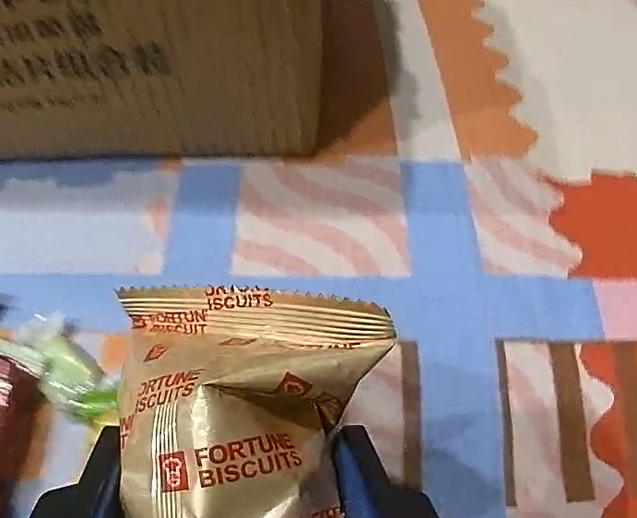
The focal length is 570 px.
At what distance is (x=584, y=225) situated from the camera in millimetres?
205

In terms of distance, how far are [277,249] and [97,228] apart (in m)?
0.072

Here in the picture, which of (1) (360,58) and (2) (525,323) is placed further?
(1) (360,58)

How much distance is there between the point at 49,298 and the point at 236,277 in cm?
7.0

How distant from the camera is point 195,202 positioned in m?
0.215

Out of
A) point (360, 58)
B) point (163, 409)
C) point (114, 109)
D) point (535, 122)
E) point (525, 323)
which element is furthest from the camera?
point (360, 58)

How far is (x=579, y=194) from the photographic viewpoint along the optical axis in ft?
0.705

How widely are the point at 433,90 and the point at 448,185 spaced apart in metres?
0.059

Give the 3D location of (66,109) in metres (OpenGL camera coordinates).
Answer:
(-0.097, 0.061, -0.203)

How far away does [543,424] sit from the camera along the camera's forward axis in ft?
0.529

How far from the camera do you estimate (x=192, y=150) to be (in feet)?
0.732

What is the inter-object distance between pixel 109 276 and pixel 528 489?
0.158 m

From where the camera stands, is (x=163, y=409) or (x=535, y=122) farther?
(x=535, y=122)

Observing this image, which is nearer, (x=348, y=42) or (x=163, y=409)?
(x=163, y=409)

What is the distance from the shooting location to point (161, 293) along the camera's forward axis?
0.424 ft

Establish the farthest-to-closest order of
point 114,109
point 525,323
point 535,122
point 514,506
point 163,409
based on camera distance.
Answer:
point 535,122
point 114,109
point 525,323
point 514,506
point 163,409

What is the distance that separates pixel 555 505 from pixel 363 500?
8.9 cm

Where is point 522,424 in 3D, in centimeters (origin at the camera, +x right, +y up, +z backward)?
(6.4, -4.9, -16.1)

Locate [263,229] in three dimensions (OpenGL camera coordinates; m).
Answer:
(-0.020, 0.011, -0.206)

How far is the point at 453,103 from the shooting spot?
9.68 inches

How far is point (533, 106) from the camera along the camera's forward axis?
24.6 centimetres

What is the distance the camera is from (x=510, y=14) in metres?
0.294

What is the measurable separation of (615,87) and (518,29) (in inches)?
2.46
